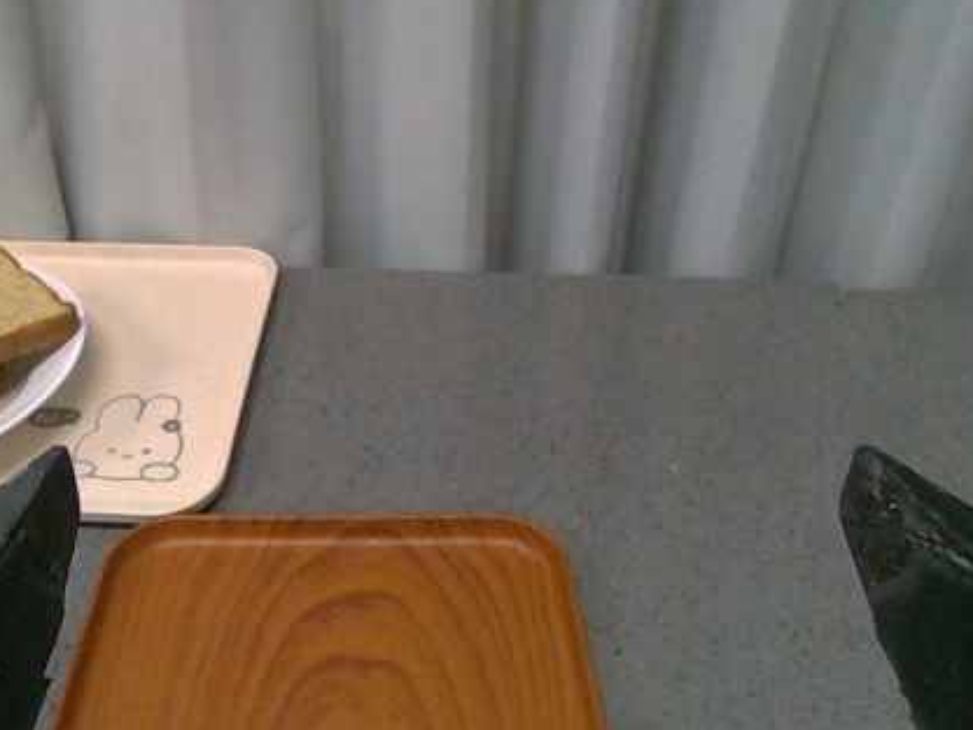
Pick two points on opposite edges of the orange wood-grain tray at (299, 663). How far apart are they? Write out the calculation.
True size ≈ 21.7 cm
Opposite edges: (75, 662), (589, 662)
Size in pixels = 589 − 75 = 514 px
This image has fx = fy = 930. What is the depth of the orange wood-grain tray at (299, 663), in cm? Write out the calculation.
Distance from the camera = focal length × true size / size in pixels = 930 × 21.7 / 514 = 39.3 cm
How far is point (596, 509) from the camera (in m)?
0.474
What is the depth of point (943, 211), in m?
0.638
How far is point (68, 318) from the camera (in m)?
0.523
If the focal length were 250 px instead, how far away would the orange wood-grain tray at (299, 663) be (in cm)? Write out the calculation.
Distance from the camera = focal length × true size / size in pixels = 250 × 21.7 / 514 = 10.6 cm
